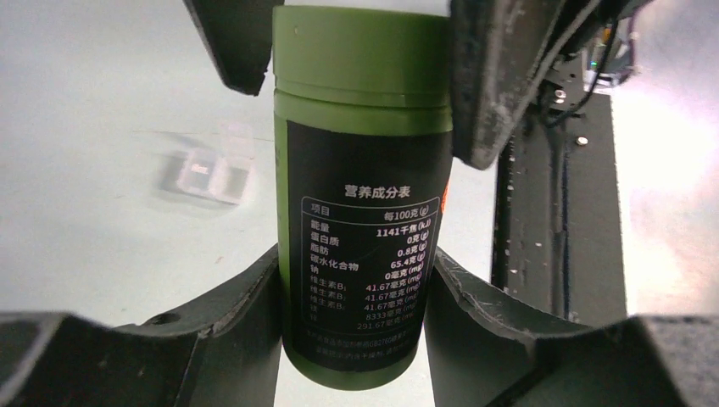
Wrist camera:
> Quick one: depth of the surface at 41,137? Use centimetres.
About 32.6 centimeters.
> For this image, determine the depth of the surface at 365,214. Use centimetres.
About 8.7 centimeters.
> Would you say the surface at 506,367 or the surface at 650,165 is farther from the camera?
The surface at 650,165.
> Kindly provide the distance between the surface at 41,137 and the surface at 56,118. Use centimetres.
About 2.2 centimeters.
> How far into the scene is the surface at 627,312, counting from the camera? Use centimetres.
About 33.9 centimeters.
> When you look at this picture and think about how far things are from the camera, which would you say is nearer, the surface at 581,82 or the surface at 56,118?
The surface at 56,118.
